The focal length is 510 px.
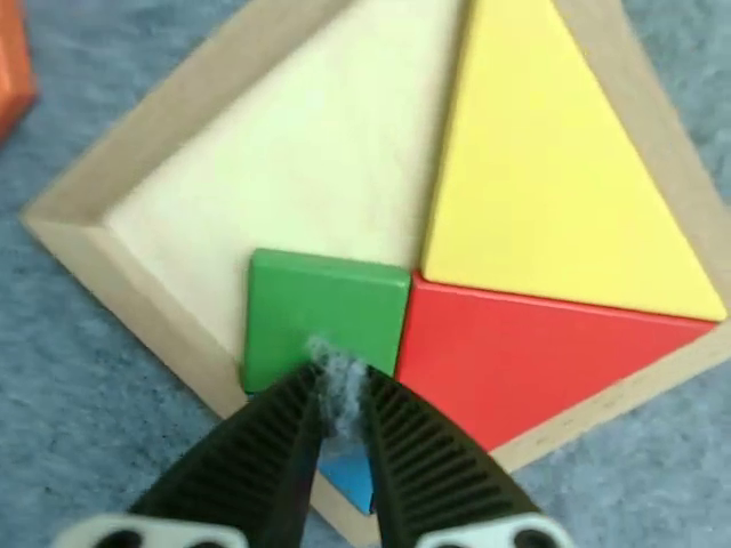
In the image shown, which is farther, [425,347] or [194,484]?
[425,347]

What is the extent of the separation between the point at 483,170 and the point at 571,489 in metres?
0.093

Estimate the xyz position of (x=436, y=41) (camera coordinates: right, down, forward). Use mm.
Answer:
(10, -41, 91)

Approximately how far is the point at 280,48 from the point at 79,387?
0.096m

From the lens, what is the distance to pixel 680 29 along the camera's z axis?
0.091 m

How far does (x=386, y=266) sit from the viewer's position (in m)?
0.108

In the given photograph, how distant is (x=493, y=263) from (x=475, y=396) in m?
0.034

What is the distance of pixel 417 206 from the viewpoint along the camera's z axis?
104 millimetres

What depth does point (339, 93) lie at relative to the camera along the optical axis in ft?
0.313

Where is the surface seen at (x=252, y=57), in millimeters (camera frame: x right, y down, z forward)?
(-23, -39, 93)

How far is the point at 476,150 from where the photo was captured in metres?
0.091

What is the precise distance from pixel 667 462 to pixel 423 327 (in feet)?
0.258

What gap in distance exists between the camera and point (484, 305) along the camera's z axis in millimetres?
105

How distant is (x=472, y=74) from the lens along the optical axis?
0.086m

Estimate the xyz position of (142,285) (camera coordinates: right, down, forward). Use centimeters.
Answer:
(-5.2, 0.3, 11.4)

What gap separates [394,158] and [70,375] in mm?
96

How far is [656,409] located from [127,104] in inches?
5.34

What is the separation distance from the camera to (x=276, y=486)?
0.282 ft

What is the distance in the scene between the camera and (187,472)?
0.086 m

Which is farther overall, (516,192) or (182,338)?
(182,338)
